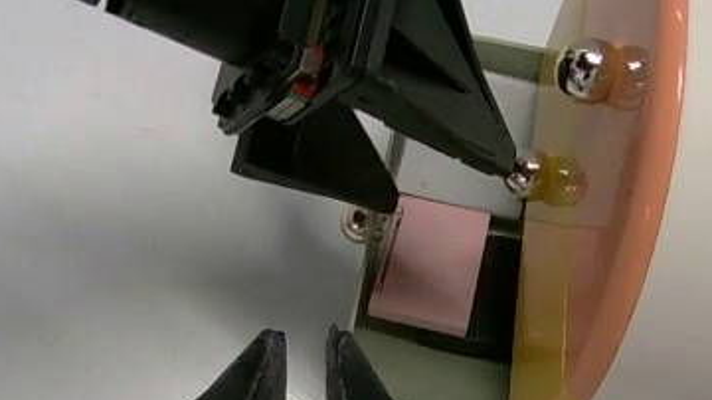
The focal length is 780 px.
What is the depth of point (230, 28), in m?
0.284
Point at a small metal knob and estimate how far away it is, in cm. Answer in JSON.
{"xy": [590, 62], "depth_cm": 26.5}
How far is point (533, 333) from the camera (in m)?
0.314
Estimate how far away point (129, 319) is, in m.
0.451
